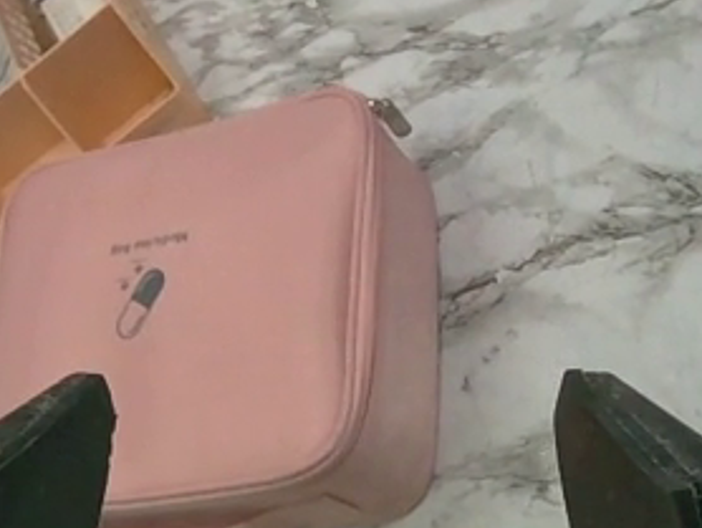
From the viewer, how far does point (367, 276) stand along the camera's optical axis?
482 millimetres

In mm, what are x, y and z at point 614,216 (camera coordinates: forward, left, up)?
(539, -144, 26)

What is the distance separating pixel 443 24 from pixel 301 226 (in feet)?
0.73

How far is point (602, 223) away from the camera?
0.54 metres

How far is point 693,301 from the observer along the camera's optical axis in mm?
499

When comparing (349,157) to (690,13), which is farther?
(690,13)

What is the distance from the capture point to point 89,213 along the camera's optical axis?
1.887 feet

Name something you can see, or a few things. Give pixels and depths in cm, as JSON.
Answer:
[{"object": "medicine kit", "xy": [213, 327], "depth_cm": 49.8}]

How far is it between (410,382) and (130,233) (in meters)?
0.18

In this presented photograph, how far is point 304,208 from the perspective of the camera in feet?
1.66

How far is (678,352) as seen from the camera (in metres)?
0.49

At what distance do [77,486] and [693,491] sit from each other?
3.10 inches

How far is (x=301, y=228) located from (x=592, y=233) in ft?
0.53

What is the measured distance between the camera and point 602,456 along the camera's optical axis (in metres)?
0.12

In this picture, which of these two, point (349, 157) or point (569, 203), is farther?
point (569, 203)

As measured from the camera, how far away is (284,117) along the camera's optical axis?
0.54 m

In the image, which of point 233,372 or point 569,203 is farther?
point 569,203

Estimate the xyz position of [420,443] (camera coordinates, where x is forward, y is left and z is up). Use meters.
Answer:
(0.506, -0.036, -0.091)
